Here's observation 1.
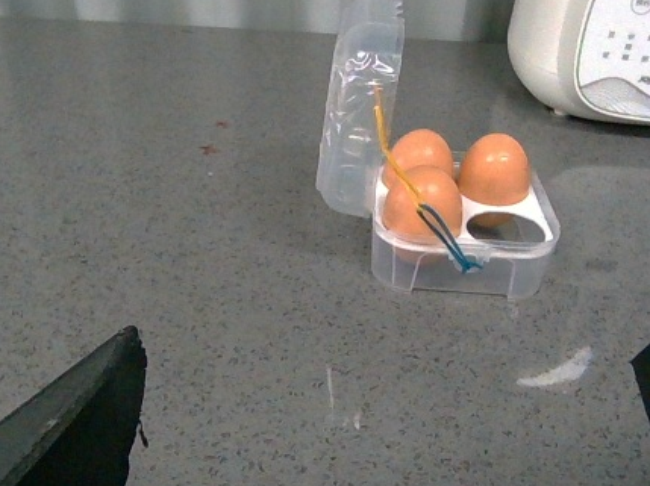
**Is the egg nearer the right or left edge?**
Right

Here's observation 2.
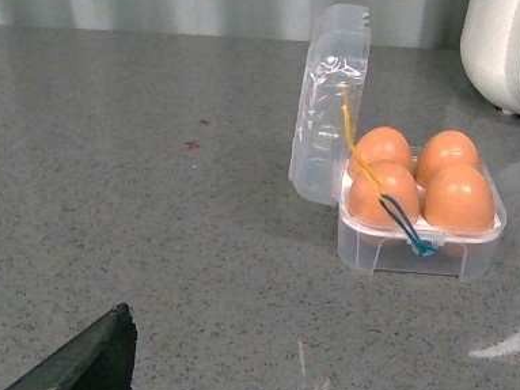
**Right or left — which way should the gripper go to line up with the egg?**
Right

